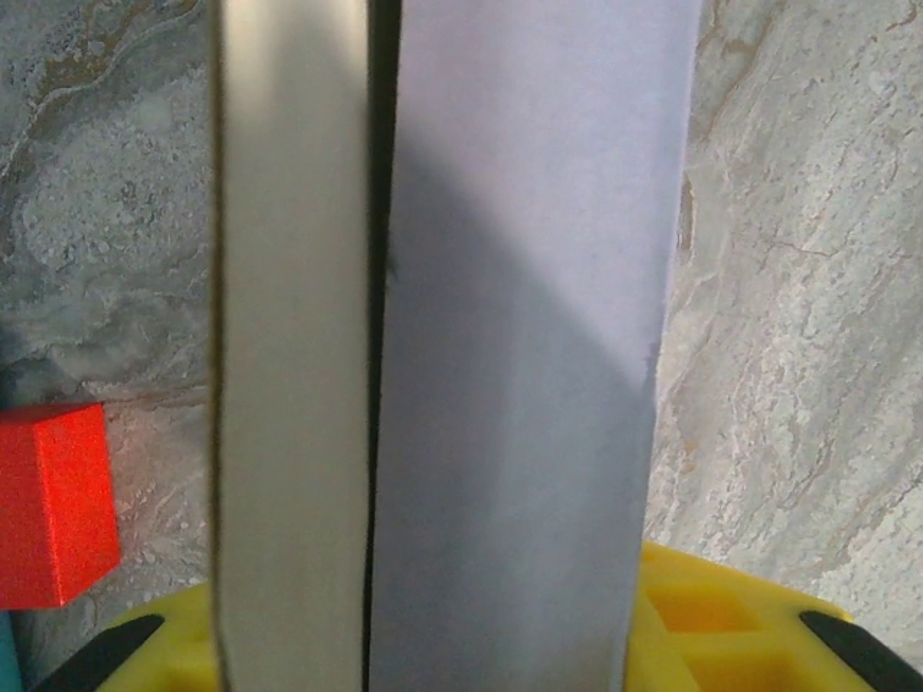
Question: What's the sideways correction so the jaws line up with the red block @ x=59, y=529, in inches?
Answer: Left 5.1 inches

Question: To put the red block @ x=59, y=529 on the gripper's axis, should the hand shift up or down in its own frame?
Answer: Down

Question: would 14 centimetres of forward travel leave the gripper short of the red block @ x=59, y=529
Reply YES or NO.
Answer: NO

